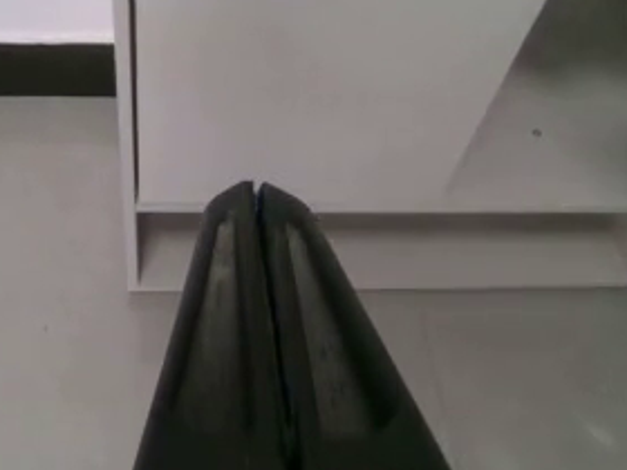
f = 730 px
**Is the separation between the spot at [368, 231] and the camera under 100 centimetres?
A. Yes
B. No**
A

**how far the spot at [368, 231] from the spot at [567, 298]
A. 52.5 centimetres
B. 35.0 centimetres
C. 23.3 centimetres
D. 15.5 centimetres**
C

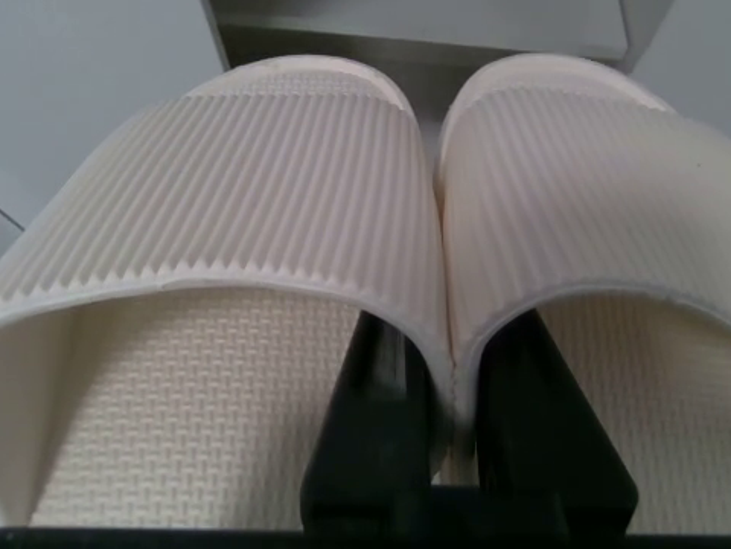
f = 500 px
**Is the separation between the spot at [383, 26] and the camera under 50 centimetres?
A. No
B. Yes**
B

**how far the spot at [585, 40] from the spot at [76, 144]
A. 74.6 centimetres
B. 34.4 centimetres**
B

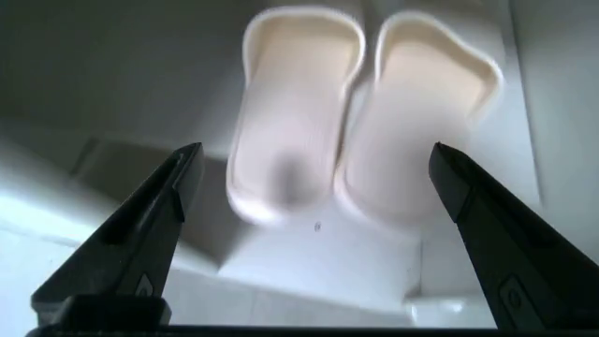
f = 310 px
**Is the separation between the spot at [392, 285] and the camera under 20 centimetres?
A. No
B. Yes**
A

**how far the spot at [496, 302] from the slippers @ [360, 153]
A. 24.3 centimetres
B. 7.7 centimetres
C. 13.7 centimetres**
C

